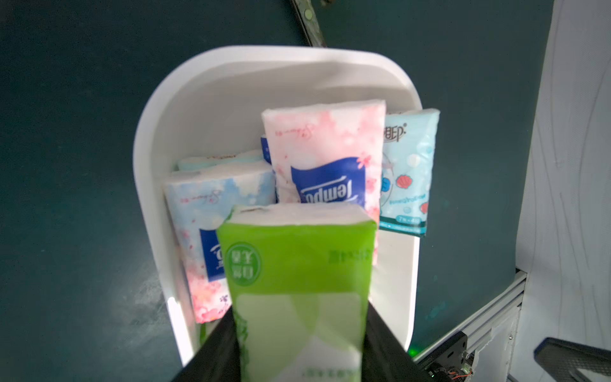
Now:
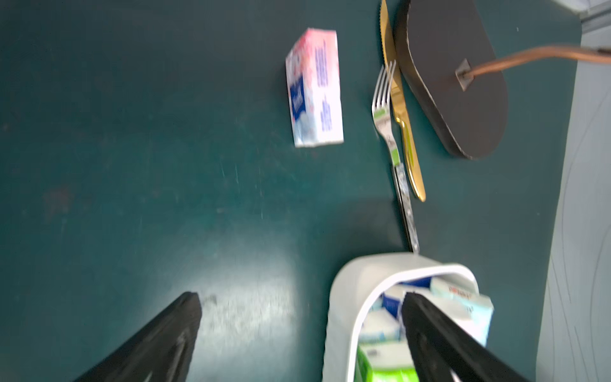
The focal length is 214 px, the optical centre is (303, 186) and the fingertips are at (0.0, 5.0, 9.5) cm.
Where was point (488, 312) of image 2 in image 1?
[431, 122]
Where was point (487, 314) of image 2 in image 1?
[430, 126]
